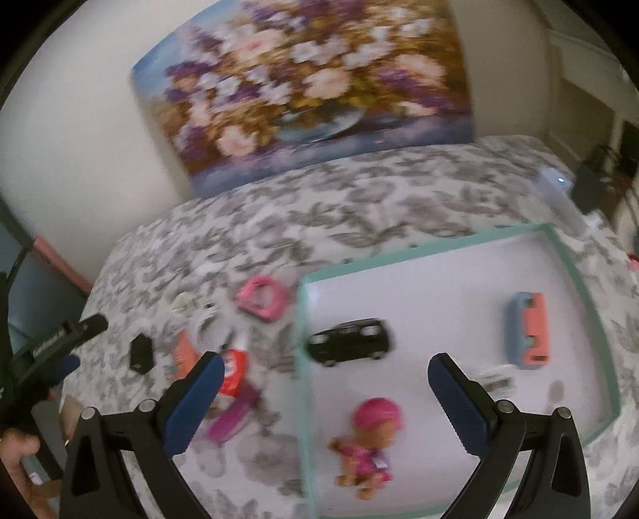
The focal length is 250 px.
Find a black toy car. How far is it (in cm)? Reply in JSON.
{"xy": [356, 339], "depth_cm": 19.7}
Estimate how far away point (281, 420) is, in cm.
20.4
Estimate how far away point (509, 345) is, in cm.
16.8
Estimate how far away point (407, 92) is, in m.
0.297
